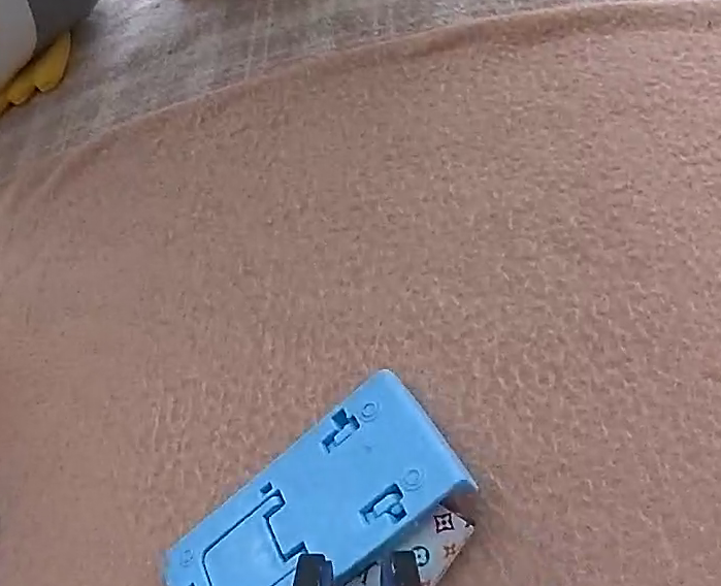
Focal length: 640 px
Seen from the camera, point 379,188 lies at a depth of 17.7 cm.
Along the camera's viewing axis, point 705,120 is 15.3 cm out.
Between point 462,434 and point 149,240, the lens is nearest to point 462,434.
